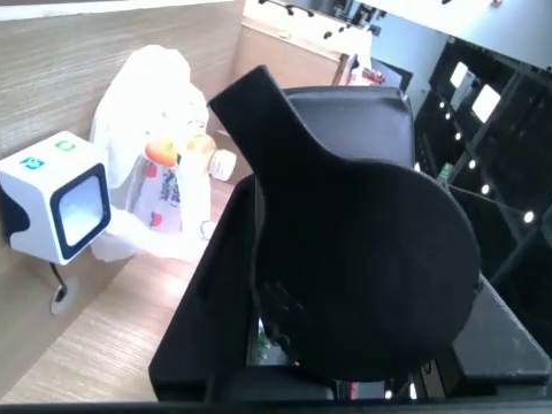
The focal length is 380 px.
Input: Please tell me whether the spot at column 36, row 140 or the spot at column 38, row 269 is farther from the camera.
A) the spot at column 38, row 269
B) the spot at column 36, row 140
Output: A) the spot at column 38, row 269
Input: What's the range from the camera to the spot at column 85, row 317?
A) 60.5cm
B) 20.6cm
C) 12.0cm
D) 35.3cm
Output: A) 60.5cm
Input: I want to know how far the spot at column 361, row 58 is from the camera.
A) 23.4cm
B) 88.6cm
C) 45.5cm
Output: B) 88.6cm
